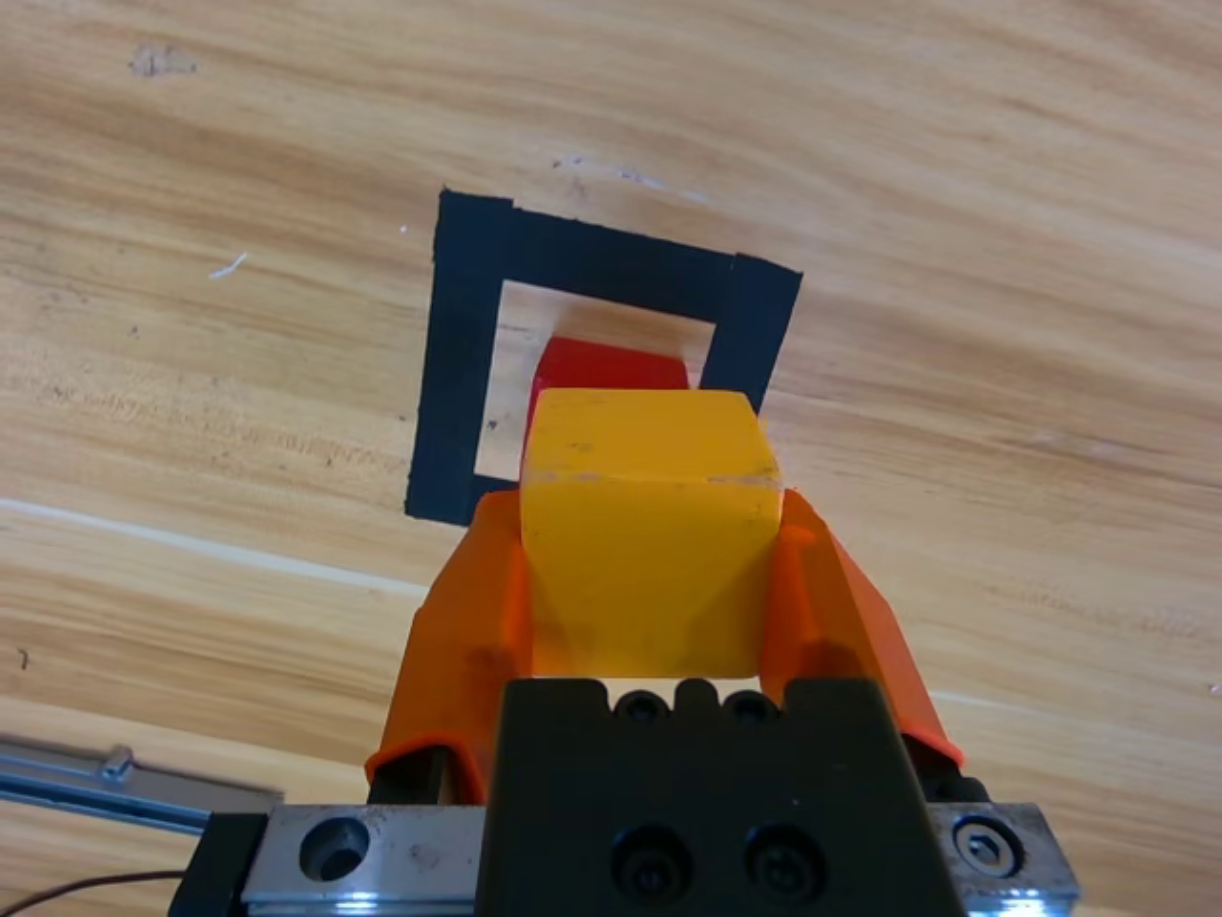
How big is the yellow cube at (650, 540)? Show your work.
True size ≈ 5.3 cm
Endpoints: (649, 674), (653, 389)
Size in pixels = √((653 - 649)² + (674 - 389)²) = 285 px
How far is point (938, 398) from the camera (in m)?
0.222
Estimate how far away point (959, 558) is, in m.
0.244
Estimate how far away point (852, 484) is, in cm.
23.5
